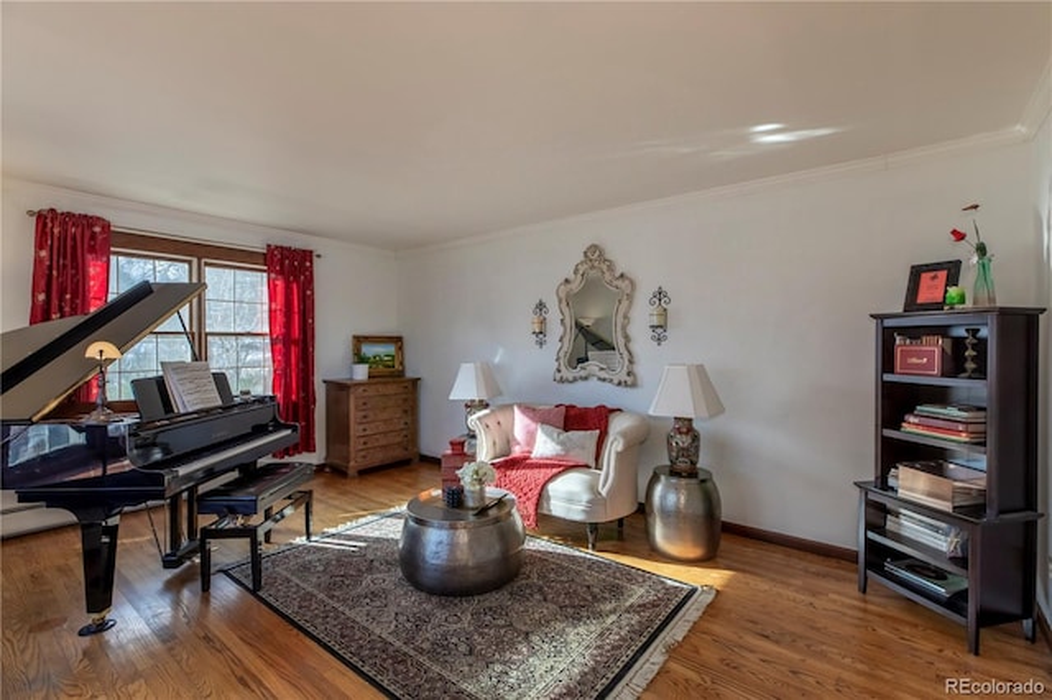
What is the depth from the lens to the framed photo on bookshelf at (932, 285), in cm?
263.9
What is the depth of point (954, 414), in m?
2.414
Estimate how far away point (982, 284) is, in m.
2.426
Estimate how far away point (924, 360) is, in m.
2.557
